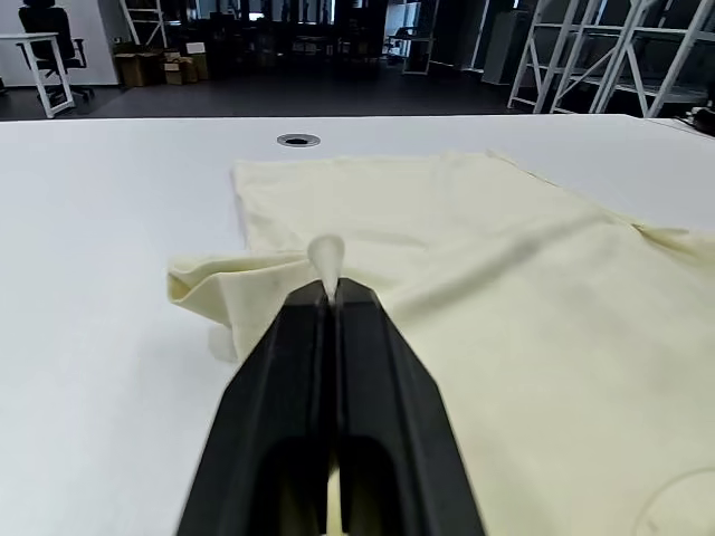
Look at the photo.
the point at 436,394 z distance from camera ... 6 cm
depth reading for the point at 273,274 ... 14 cm
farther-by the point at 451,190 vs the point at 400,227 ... 9 cm
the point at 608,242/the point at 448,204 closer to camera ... the point at 608,242
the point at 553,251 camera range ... 26 cm
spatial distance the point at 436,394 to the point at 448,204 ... 30 cm
